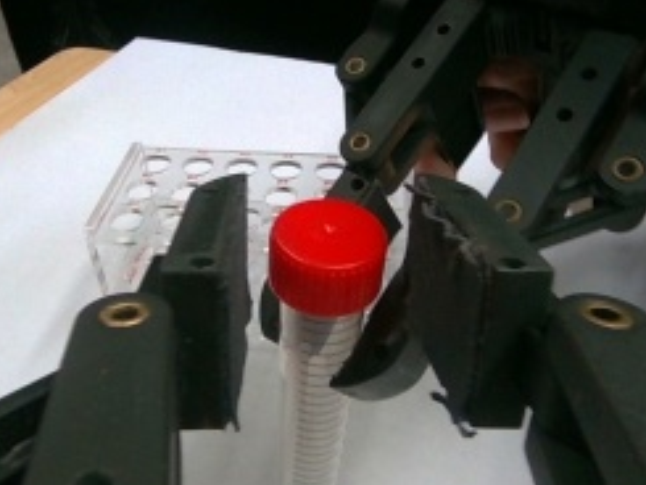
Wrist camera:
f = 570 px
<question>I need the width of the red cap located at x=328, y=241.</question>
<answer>20 millimeters</answer>
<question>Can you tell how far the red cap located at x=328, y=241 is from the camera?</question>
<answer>103 millimeters</answer>
